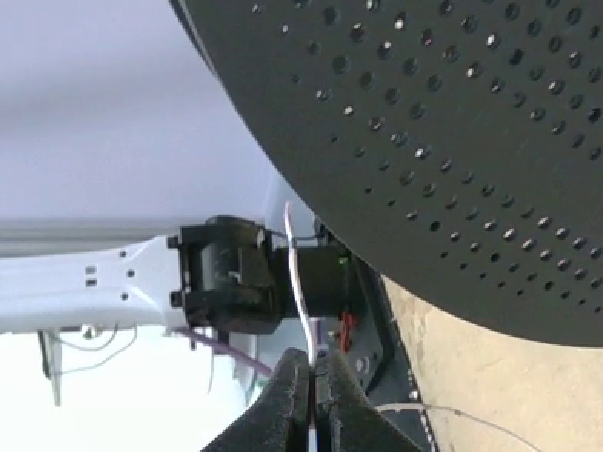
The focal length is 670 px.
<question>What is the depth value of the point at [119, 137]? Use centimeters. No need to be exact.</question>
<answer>approximately 80 cm</answer>
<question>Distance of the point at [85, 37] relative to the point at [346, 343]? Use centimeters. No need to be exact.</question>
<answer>approximately 41 cm</answer>
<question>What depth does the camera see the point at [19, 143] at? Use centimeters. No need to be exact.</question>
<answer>approximately 77 cm</answer>
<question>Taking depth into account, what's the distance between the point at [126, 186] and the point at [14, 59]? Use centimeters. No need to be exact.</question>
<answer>approximately 20 cm</answer>
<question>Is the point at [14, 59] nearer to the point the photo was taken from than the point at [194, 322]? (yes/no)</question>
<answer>no</answer>
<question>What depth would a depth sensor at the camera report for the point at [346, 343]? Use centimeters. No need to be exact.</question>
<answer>approximately 57 cm</answer>
